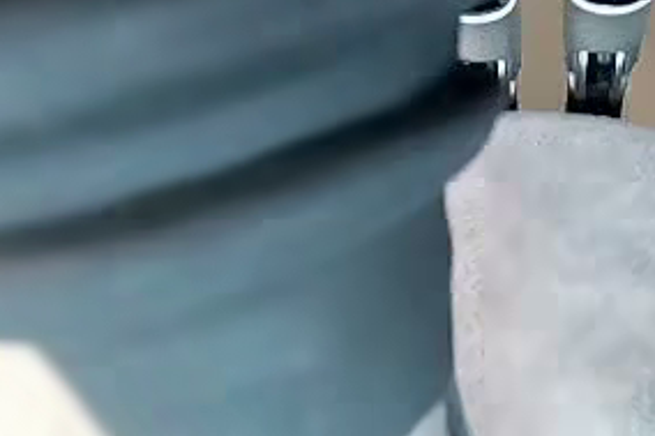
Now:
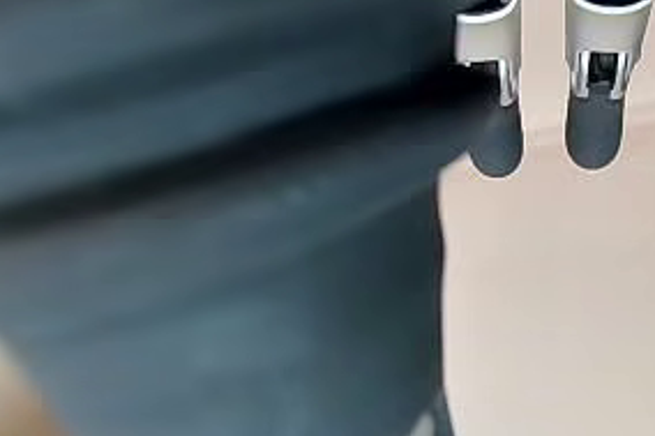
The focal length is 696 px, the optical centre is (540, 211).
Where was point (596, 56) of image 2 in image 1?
on the gripper
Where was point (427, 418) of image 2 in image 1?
on the gripper
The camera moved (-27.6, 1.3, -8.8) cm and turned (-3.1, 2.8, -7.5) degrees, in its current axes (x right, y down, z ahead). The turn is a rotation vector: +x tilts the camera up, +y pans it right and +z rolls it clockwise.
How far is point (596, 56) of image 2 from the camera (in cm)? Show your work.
In image 1: it moves with the camera, so can't triangulate
Depth by eye ~ 16.4 cm
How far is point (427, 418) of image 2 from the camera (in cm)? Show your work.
In image 1: it moves with the camera, so can't triangulate
Depth by eye ~ 7.3 cm
